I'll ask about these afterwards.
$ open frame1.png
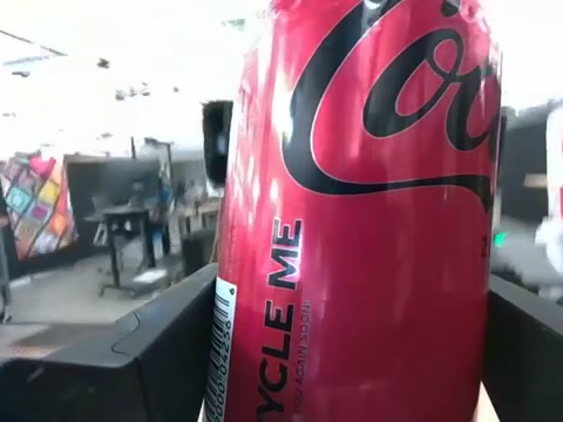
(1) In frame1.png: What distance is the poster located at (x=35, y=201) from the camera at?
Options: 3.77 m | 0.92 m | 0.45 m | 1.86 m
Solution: 3.77 m
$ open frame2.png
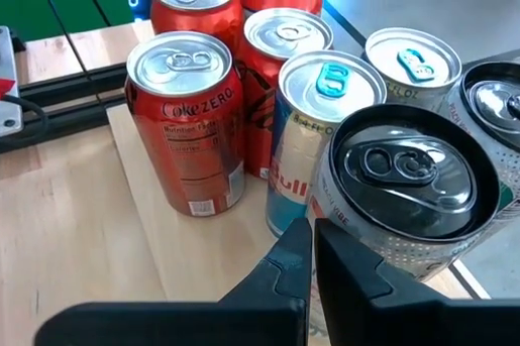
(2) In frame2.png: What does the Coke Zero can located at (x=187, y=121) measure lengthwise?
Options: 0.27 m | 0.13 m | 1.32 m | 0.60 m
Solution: 0.13 m
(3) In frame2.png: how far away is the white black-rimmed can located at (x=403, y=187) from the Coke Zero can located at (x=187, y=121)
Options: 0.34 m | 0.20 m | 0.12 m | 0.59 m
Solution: 0.12 m
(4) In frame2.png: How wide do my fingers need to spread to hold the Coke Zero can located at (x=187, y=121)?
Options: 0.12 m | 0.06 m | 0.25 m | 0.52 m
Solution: 0.06 m
